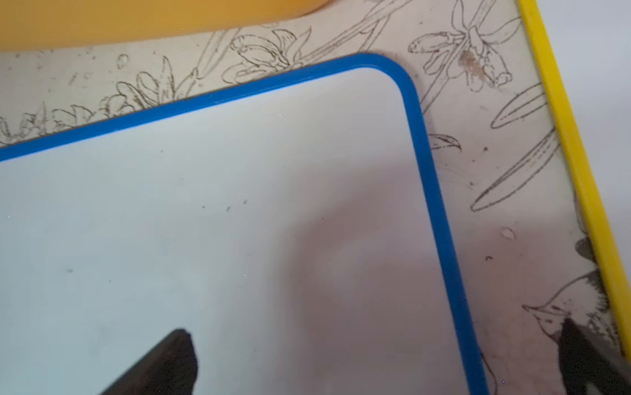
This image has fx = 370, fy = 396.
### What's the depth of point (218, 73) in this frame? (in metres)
0.163

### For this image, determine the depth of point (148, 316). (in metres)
0.157

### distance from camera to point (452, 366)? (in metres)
0.125

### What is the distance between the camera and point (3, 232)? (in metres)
0.180

